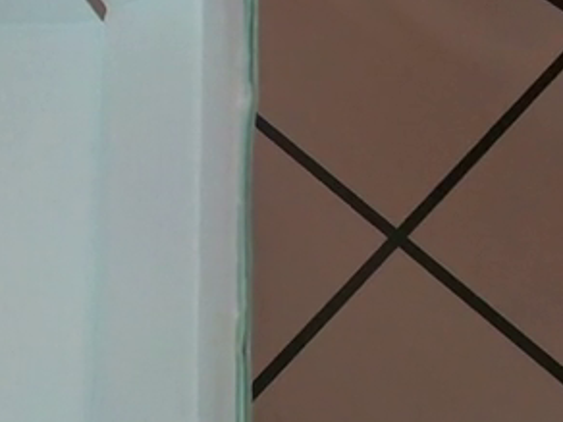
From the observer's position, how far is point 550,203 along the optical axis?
238 mm

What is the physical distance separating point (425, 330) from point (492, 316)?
0.020 m

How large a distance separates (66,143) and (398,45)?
115 millimetres

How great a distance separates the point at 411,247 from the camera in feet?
0.765

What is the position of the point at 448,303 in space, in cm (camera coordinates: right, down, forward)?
(4.8, 2.7, 22.7)

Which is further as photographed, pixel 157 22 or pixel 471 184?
pixel 471 184

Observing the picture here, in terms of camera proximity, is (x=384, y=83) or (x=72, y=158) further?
(x=384, y=83)

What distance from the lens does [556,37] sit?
25.8 cm

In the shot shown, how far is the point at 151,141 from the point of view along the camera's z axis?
0.695 ft

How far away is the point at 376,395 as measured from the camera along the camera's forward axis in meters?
0.218

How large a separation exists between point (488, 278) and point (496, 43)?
0.265 ft

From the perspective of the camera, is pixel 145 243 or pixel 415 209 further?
pixel 415 209

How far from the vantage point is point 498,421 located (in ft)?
0.707

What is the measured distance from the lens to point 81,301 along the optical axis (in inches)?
8.16

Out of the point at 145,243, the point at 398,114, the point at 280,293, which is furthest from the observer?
the point at 398,114

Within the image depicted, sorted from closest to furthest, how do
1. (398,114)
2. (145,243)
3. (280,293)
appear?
(145,243) → (280,293) → (398,114)

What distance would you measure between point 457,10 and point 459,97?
33 mm

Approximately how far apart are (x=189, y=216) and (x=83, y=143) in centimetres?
3.9

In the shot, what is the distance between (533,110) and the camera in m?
0.249

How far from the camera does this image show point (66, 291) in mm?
208

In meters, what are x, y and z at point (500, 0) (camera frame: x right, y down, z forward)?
(0.073, -0.071, 0.264)

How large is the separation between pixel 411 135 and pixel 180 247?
8.7cm

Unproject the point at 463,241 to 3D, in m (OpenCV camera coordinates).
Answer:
(0.054, 0.009, 0.234)
